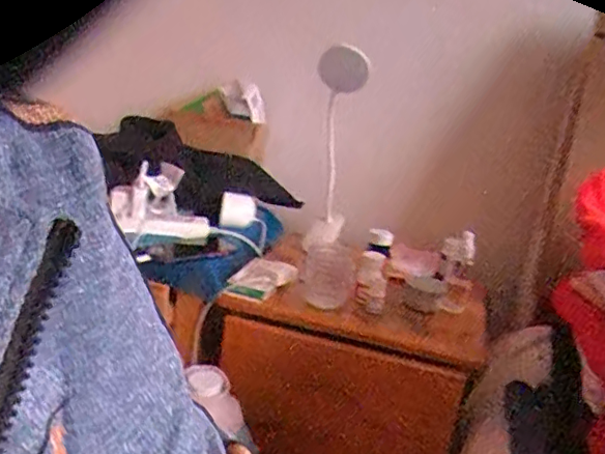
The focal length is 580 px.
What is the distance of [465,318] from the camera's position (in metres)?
0.951

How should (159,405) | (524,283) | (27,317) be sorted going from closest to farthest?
(27,317), (159,405), (524,283)

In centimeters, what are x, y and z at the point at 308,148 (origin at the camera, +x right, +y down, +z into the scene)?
(1.2, -16.8, 124.4)

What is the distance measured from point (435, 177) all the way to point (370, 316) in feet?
0.954

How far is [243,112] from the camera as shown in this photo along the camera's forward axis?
1.268 meters

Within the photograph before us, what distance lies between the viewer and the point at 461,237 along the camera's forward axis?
1.011 m

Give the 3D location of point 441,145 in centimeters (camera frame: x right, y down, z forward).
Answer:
(23.6, -13.8, 98.2)

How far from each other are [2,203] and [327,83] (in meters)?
1.037

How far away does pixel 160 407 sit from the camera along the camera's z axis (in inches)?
10.47

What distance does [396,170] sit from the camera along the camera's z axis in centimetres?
112.4

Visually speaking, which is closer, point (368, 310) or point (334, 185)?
point (368, 310)

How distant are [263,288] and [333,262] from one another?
142mm

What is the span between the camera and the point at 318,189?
123.3 centimetres

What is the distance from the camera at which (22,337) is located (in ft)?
0.550

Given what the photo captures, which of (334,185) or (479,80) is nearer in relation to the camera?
(479,80)

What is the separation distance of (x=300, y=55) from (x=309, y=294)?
530 millimetres

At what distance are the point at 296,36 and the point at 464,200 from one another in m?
0.529

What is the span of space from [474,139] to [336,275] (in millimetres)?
320

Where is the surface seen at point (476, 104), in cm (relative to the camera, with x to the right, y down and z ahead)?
(25.2, -17.9, 84.4)

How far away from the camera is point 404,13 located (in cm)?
98.4

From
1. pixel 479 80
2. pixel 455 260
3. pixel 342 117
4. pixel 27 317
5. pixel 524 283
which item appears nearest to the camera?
pixel 27 317

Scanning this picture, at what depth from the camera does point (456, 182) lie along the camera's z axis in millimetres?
986

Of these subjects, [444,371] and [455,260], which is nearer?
[444,371]
